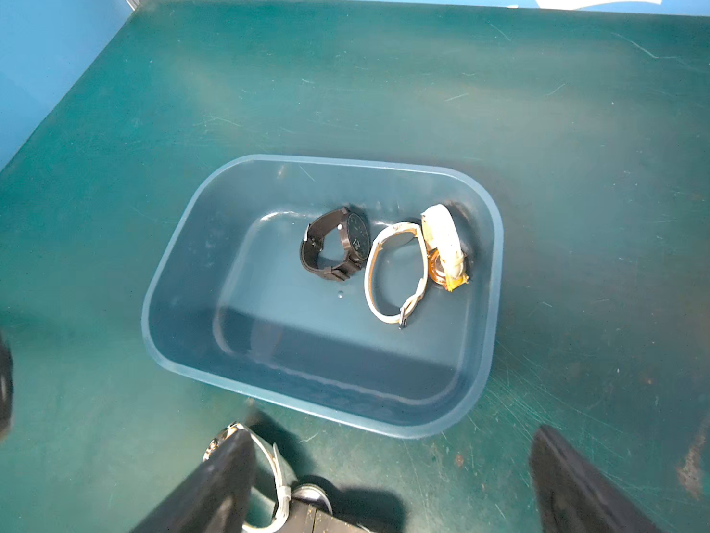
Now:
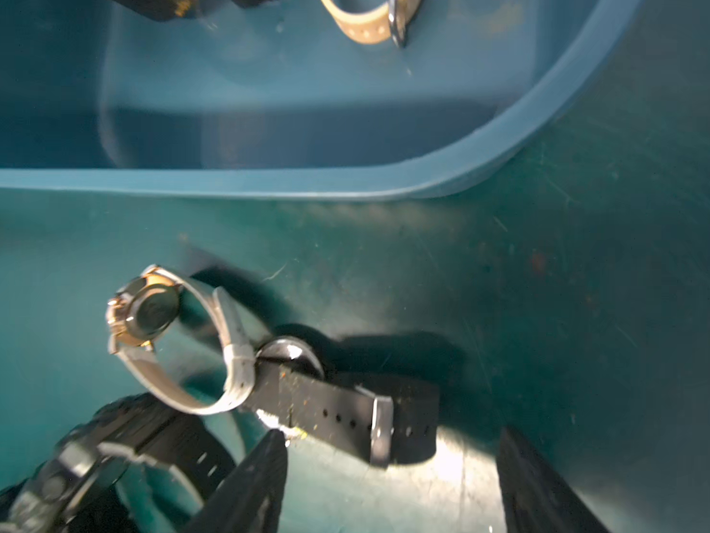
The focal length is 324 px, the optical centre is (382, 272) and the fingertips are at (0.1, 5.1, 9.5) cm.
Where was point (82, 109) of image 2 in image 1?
[210, 309]
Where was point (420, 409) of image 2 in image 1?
out of view
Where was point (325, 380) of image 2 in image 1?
[336, 517]
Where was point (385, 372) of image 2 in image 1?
[371, 516]
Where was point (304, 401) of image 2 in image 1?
[323, 531]
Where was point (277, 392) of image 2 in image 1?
[304, 523]
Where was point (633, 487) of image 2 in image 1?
out of view
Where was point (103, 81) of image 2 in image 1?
[224, 288]
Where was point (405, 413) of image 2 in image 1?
out of view
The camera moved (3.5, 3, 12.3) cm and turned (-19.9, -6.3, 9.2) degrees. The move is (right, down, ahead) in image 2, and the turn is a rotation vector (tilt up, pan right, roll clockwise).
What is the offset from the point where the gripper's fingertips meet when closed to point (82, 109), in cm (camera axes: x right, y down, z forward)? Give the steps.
Same point in image 1: (210, 309)
Lens distortion: small
Corrected for the turn = (210, 309) rotated by (19.9, 6.3, -9.2) degrees = (251, 220)
Shift in x = 251 - 82 = 169 px
Pixels from centre = 251 - 382 = -131 px
Depth = (focal length · move right - pixels from centre · move ahead) / shift = (324 · 3.5 - (-131) · 12.3) / 169 = (1134 - (-1611.3)) / 169 = 2745.3 / 169 = 16.2 cm
Right of the camera ≈ -15.1 cm
Down from the camera ≈ -7.6 cm
Offset = (right, down, depth) - fingertips = (-15.1, -7.6, 16.2) - (0.1, 5.1, 9.5) = (-15.2, -12.7, 6.7) cm
Would closing now pinch that exact spot? no
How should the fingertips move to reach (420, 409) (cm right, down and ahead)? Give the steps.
Same point in image 1: out of view, so can't triangulate
Depth ≈ 10.9 cm
Right of the camera ≈ 1.3 cm
Down from the camera ≈ 4.3 cm
Offset = (right, down, depth) - fingertips = (1.3, 4.3, 10.9) - (0.1, 5.1, 9.5) = (1.2, -0.8, 1.4) cm
Would closing now pinch that exact spot? no
